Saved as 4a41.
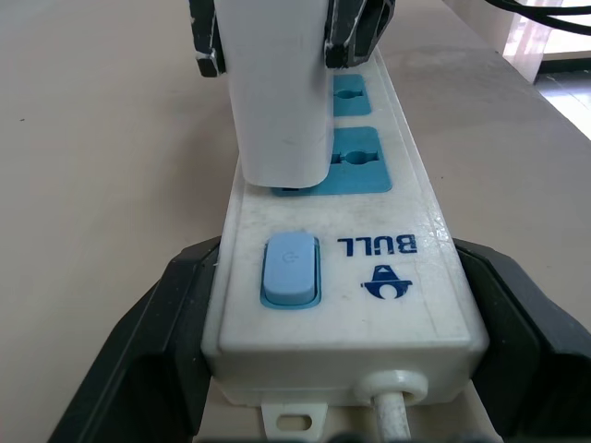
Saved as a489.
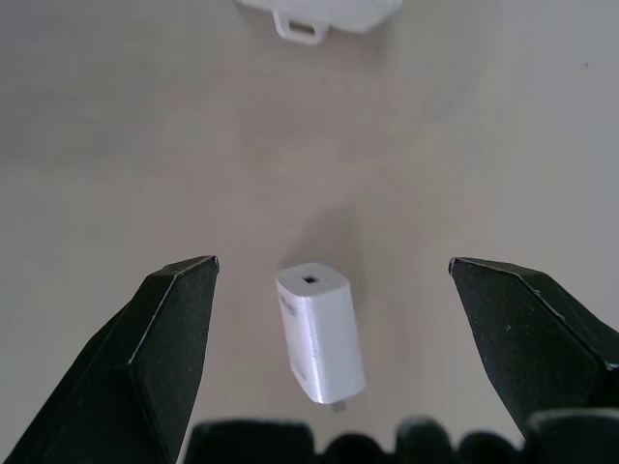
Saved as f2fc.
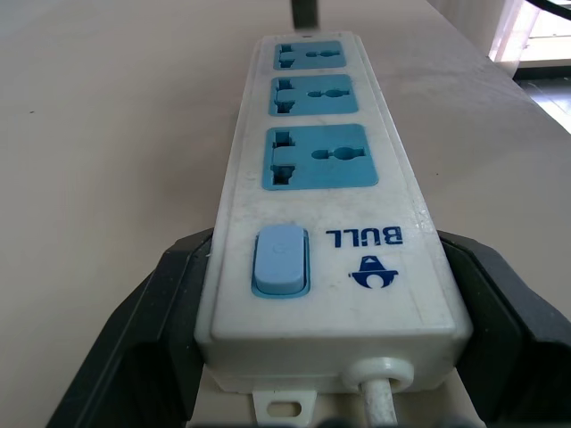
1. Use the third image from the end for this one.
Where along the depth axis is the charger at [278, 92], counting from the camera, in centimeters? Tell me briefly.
Approximately 7.4 centimeters.
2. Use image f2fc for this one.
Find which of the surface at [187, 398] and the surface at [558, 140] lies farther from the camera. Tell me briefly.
The surface at [558, 140] sits farther back.
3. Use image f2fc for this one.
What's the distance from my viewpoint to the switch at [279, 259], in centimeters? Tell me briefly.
It's about 7.6 centimeters away.
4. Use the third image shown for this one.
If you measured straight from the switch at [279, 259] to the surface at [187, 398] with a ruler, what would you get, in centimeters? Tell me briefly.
I get 3.3 centimeters.
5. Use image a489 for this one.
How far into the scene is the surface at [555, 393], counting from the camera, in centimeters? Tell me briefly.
Its depth is about 6.6 centimeters.
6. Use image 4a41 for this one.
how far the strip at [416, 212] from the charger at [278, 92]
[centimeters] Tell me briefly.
4.7 centimeters
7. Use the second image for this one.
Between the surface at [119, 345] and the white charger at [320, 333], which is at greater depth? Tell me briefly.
It would be the white charger at [320, 333].
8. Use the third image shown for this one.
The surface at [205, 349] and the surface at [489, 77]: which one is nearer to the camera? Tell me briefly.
Pretty sure it's the surface at [205, 349].
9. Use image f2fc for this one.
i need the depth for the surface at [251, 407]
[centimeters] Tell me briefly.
Maybe 9.0 centimeters.
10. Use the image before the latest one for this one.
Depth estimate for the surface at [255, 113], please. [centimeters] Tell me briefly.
Maybe 16.3 centimeters.
